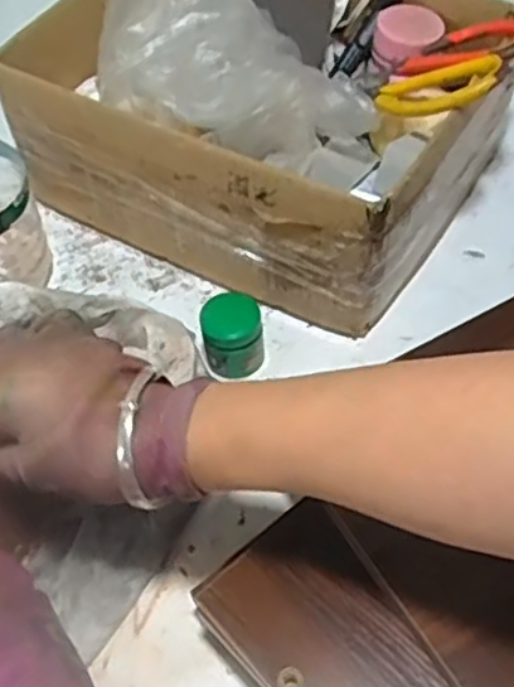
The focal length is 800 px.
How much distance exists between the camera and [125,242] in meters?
0.629

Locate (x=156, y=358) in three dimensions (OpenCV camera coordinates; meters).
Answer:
(-0.065, 0.010, 0.519)

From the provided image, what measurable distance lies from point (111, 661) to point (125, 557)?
0.060m

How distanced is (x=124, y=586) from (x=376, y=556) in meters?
0.155

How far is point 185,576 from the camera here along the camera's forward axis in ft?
1.514

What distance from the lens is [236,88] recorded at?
49.6 cm

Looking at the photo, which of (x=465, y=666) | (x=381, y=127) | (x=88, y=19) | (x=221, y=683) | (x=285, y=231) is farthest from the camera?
(x=88, y=19)

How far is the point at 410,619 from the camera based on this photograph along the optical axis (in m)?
0.368

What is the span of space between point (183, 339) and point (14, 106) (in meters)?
0.229

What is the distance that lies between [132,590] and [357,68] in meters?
0.438

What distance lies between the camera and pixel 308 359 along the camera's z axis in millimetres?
558

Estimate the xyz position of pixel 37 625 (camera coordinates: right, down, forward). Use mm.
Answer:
(-92, 118, 329)

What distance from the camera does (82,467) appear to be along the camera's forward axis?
0.352m

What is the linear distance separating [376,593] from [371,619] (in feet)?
0.041

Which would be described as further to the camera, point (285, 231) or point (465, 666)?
point (285, 231)

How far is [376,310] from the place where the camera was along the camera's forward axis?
55.4cm

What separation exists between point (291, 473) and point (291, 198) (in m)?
0.226

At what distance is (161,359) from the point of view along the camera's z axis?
0.519 meters

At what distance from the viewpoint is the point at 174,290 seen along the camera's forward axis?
601 millimetres

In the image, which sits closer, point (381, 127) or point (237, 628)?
point (237, 628)

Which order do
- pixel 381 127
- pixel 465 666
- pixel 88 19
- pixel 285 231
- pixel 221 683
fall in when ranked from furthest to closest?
pixel 88 19 → pixel 381 127 → pixel 285 231 → pixel 221 683 → pixel 465 666

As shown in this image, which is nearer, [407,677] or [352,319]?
[407,677]

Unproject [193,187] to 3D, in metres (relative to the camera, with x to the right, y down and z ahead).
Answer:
(-0.042, -0.104, 0.533)
